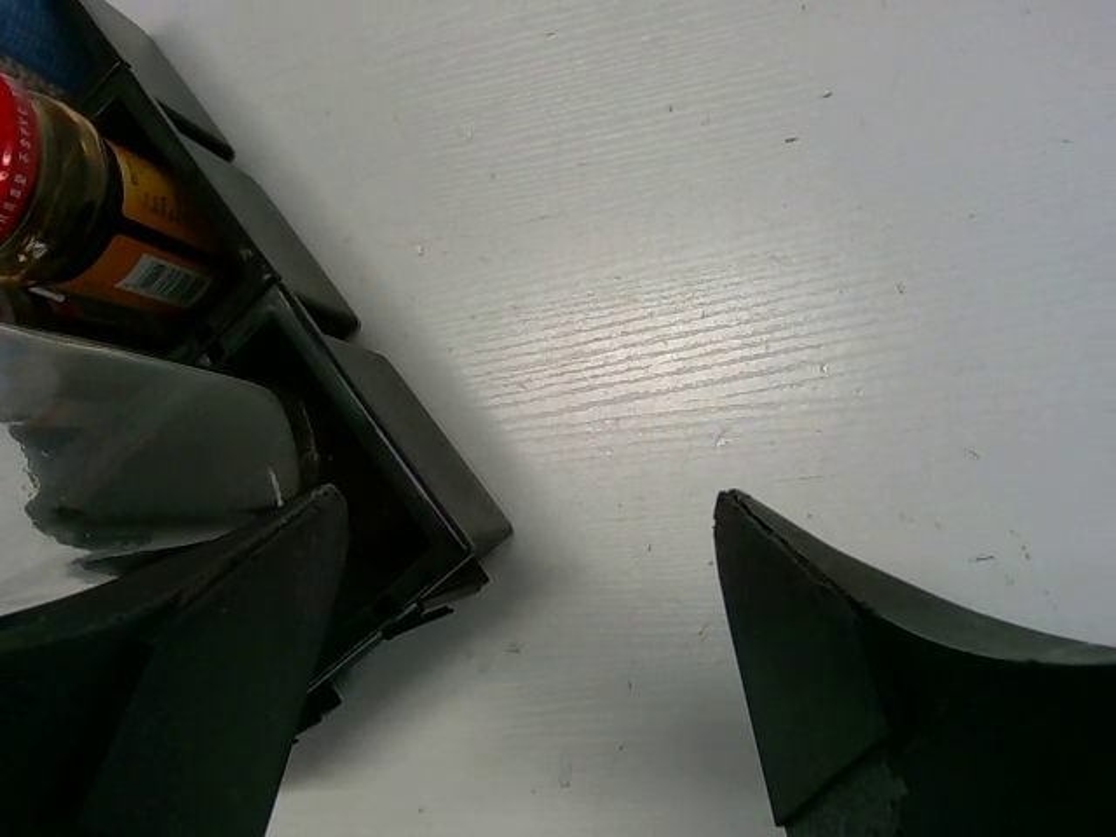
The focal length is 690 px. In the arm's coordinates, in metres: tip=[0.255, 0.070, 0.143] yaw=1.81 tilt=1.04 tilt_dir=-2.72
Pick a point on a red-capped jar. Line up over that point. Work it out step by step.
Red-capped jar: pixel (98, 225)
Going straight down, the gripper lands at: (638, 510)
Error right in the picture: about -0.165 m
Error up in the picture: about 0.094 m
Picture right, in the arm's axes = (cos(yaw), sin(yaw)) = (cos(1.81), sin(1.81)) = (-0.237, 0.972)
Picture up, in the arm's axes = (-sin(yaw), cos(yaw)) = (-0.972, -0.237)
Move = error right * picture right + error up * picture up = -0.165 * (-0.237, 0.972) + 0.094 * (-0.972, -0.237) = (-0.052, -0.183) m
Target = tip + move = (0.255, 0.070) + (-0.052, -0.183) = (0.203, -0.113) m
Distance to move = sqrt((-0.052)^2 + (-0.183)^2) = 0.190 m
Lined up already (within 0.02 m)? 0.190 >= 0.02, so no
